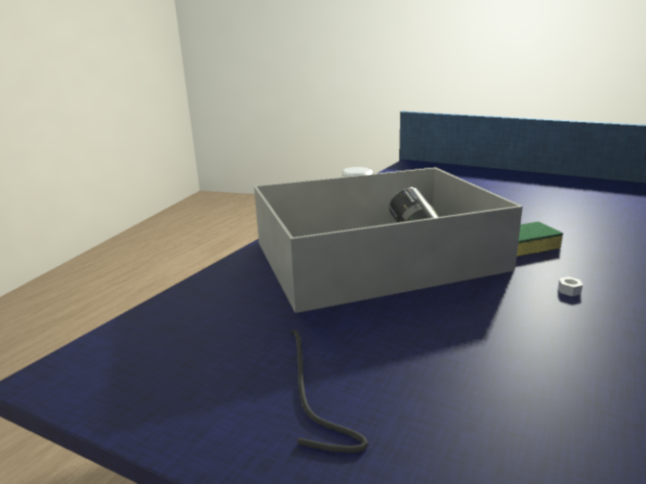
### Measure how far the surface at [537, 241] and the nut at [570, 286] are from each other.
17.1 cm

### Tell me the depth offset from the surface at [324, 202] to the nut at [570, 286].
-26.6 cm

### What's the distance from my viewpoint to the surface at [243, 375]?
61.1 cm

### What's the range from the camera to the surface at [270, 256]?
89.5 cm

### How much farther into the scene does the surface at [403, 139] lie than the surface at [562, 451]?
120.5 cm

